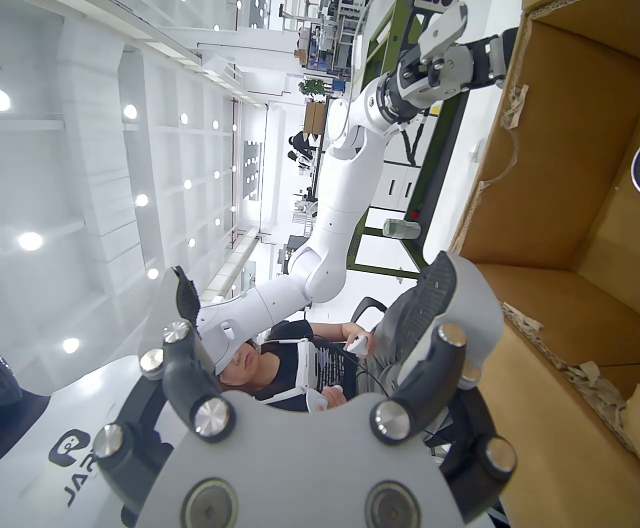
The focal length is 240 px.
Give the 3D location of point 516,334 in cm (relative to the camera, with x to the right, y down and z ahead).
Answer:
(15.1, 5.8, 16.4)

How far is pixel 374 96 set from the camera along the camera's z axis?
11.97 inches

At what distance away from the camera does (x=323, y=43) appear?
14.226 ft

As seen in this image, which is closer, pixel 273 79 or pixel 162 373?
pixel 162 373

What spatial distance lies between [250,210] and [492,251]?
303.41 inches

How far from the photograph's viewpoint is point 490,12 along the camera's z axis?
0.399 m

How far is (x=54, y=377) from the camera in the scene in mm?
3544

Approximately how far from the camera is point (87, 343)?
4.063m

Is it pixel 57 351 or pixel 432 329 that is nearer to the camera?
pixel 432 329

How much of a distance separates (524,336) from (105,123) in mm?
5742

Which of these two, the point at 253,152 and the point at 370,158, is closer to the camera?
the point at 370,158

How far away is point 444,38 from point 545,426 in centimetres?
29.1

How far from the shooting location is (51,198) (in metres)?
3.343

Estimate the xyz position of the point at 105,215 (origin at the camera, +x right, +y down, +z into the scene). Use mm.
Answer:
(-3719, -717, 4163)

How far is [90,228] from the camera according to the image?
3953mm

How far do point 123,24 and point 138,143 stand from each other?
1920mm

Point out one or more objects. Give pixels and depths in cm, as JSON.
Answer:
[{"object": "box wall", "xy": [549, 210], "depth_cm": 24.7}]

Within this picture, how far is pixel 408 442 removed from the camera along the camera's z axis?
0.052 metres
